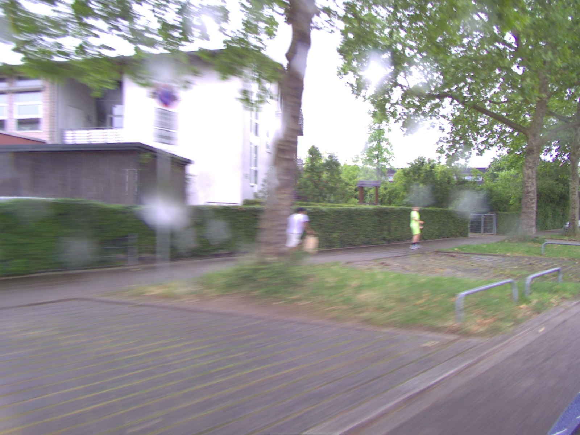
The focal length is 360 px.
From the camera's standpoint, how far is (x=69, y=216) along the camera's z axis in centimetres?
777

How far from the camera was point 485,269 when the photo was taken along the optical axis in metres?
9.38

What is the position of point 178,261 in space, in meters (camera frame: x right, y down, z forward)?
(-2.80, 1.05, 9.15)

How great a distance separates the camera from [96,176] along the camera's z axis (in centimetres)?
1022

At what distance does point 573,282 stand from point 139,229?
9623 mm

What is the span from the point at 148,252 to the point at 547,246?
14.2 metres

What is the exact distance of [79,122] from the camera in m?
21.3

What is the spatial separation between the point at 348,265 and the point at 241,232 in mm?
3315

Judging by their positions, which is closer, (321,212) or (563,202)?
(321,212)

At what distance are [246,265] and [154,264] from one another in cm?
345

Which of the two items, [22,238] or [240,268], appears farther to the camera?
[22,238]

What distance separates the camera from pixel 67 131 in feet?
65.3

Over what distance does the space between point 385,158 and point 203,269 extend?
99.6 ft

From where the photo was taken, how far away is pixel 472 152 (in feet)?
84.3

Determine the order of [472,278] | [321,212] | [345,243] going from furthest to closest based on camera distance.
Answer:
1. [345,243]
2. [321,212]
3. [472,278]

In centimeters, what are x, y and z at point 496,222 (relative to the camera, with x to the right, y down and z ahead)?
(1269, 30, 2159)

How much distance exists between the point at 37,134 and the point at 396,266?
2037 centimetres

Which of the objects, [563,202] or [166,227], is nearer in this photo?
[166,227]

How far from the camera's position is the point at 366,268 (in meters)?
8.70

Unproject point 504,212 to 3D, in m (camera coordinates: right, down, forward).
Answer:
(13.44, -0.30, 22.05)

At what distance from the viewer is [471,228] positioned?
2324cm

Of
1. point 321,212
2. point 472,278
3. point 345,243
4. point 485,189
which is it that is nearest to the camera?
point 472,278

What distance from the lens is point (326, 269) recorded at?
7928 millimetres
